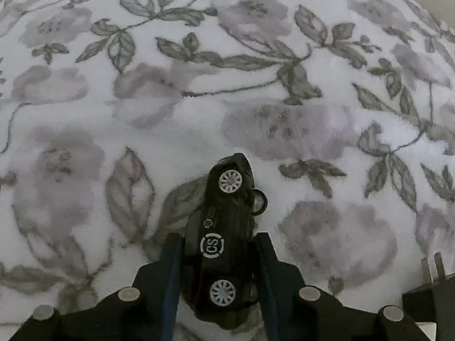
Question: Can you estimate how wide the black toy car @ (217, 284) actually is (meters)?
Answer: Approximately 0.026m

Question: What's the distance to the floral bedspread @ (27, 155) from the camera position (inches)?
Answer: Approximately 5.6in

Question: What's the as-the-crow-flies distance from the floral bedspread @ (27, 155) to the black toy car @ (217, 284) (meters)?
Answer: Approximately 0.132m

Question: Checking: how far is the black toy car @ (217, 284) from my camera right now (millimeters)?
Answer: Approximately 99mm

